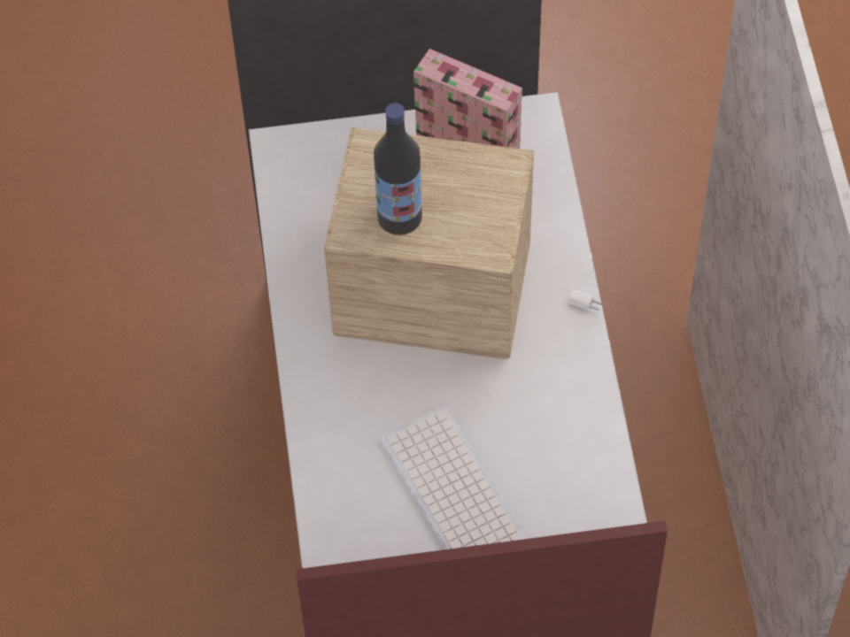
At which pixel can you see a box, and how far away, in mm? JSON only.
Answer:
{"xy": [465, 103], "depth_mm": 4163}

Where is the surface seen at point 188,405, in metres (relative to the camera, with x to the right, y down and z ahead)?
(-0.523, 0.192, 5.225)

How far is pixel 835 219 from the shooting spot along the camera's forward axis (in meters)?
3.773

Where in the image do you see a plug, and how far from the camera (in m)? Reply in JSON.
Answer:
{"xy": [583, 300], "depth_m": 4.216}

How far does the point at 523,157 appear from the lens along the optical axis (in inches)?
159.80

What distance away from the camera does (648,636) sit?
166.16 inches

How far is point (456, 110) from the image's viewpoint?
4.193 meters

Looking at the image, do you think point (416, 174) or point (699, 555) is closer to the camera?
point (416, 174)

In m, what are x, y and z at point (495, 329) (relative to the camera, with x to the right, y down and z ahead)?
(0.122, 0.019, 4.101)

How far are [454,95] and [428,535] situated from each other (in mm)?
776

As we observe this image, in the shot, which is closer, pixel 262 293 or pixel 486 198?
pixel 486 198

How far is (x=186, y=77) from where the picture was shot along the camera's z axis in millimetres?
5694

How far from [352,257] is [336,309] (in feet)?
0.587

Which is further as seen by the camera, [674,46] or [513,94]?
[674,46]

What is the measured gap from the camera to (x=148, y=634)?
4.942 metres

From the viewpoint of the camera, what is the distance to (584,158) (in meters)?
5.551

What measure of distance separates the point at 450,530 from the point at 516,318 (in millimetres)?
439

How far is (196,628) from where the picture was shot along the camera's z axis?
16.231ft

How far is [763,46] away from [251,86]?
111.2 cm
